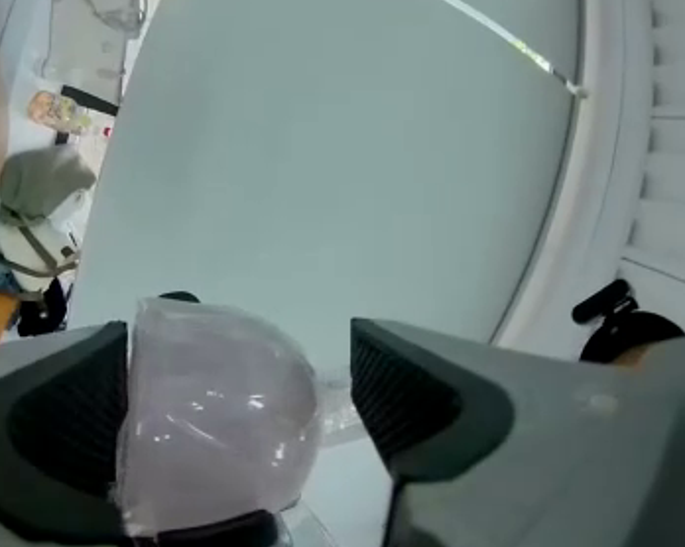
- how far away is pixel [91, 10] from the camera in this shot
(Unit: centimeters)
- 38.2 centimeters
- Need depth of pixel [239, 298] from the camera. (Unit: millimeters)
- 1061 millimeters
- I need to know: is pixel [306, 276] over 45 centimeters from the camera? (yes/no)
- yes
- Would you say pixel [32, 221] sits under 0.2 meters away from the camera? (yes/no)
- no
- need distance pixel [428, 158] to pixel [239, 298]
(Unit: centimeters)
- 89.5 centimeters
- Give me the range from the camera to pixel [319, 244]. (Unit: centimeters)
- 109.2 centimeters
